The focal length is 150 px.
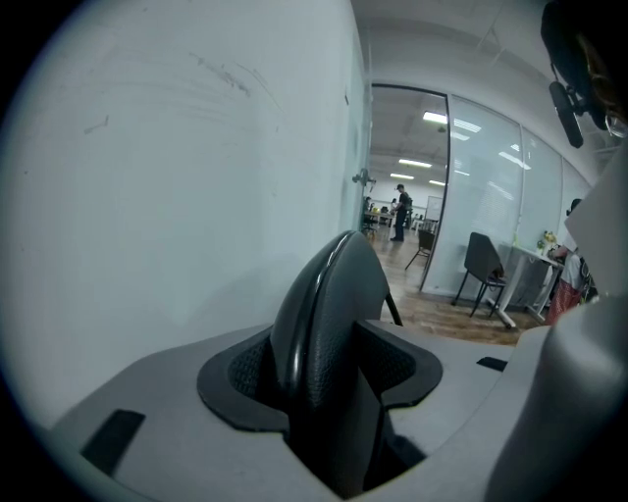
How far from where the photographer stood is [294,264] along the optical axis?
1.287 ft

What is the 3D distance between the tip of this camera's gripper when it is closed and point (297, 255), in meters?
0.300

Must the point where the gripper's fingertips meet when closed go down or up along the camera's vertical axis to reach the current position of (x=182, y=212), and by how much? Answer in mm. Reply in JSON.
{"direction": "up", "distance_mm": 91}

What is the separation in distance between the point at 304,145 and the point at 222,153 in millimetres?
237

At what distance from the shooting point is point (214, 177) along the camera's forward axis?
13.9 cm

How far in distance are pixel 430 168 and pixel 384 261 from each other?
4490mm

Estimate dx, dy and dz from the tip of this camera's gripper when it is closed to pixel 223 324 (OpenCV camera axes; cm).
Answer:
(-14.2, 5.3, 7.1)

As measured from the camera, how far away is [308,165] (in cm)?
35.6

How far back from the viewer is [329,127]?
43.4cm

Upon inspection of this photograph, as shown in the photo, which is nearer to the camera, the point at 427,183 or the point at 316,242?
the point at 316,242

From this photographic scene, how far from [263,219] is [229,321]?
6.78 inches

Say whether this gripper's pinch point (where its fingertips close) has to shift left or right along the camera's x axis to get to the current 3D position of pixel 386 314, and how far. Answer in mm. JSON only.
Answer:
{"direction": "right", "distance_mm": 605}

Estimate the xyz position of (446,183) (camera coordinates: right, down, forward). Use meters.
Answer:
(1.371, -0.701, 1.172)

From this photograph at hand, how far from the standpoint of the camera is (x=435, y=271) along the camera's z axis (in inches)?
56.01

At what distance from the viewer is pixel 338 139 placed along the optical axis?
55.4 centimetres

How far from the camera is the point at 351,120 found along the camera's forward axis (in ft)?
2.351

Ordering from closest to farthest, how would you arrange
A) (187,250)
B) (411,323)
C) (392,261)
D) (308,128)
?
(187,250) < (308,128) < (411,323) < (392,261)

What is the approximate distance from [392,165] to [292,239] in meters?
5.824

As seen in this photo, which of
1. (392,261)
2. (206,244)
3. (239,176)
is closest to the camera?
(206,244)

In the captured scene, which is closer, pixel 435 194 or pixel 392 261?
pixel 392 261

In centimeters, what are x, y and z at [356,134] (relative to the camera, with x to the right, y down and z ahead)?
(28.6, -81.5, 86.5)

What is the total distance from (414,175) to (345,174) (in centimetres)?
525.1

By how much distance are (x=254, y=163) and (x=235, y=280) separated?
17.6cm

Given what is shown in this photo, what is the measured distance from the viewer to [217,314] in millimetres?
169

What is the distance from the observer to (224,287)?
18.0 cm

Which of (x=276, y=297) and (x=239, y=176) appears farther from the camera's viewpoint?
(x=276, y=297)

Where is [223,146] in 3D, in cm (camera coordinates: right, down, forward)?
(-10.9, -12.3, 13.6)
